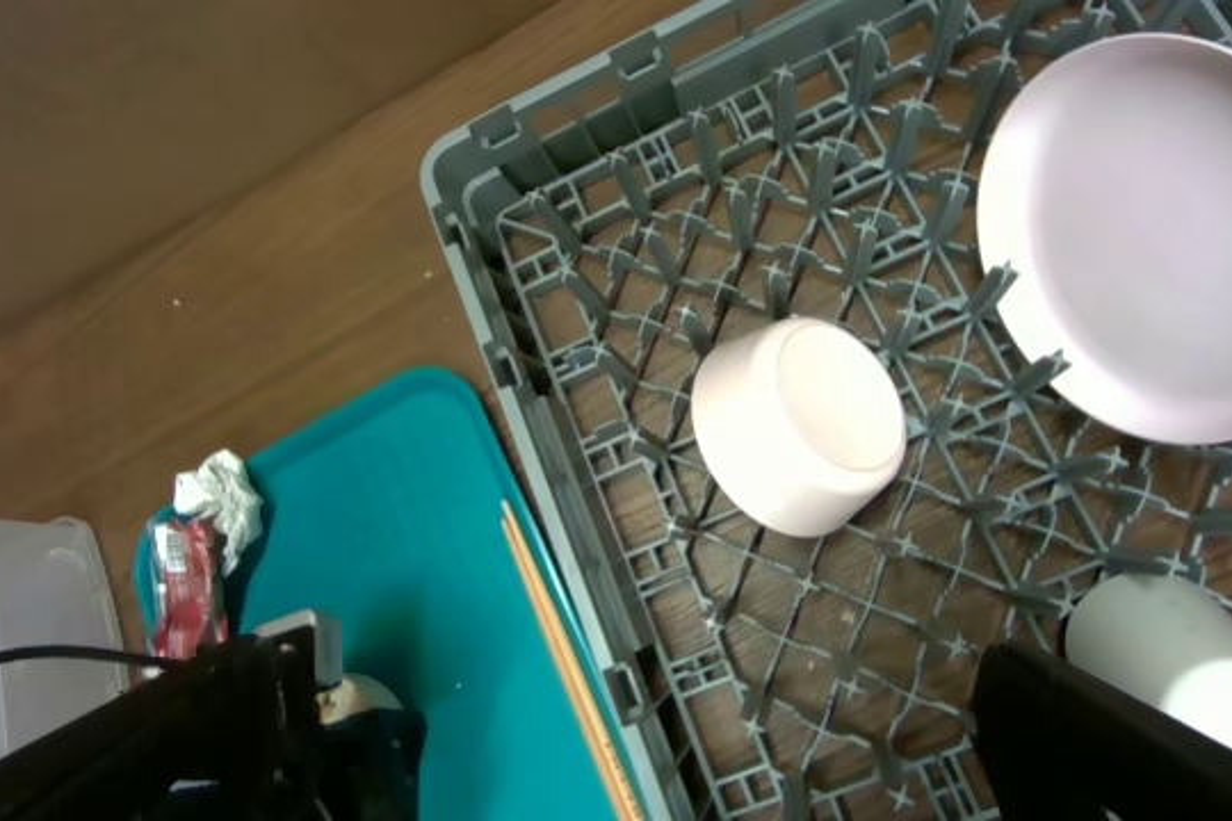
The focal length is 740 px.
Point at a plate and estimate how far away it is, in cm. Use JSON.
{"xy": [1173, 169], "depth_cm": 31.5}
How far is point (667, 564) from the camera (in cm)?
47.2
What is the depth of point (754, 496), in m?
0.370
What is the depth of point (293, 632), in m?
0.393
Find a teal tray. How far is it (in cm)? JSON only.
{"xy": [384, 486], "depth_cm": 53.4}
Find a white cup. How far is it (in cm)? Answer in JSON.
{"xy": [795, 395], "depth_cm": 36.1}
